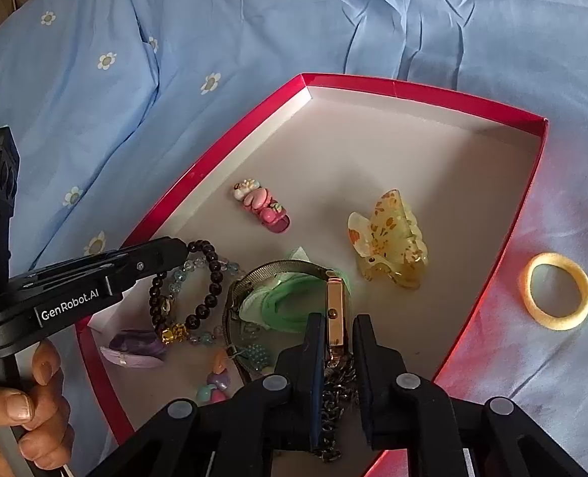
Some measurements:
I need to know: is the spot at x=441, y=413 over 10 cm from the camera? no
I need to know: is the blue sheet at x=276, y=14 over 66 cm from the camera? no
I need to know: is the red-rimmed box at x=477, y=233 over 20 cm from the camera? no
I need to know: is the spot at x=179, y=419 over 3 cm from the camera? yes
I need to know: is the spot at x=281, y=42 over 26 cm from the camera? yes
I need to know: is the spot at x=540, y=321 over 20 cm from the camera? no
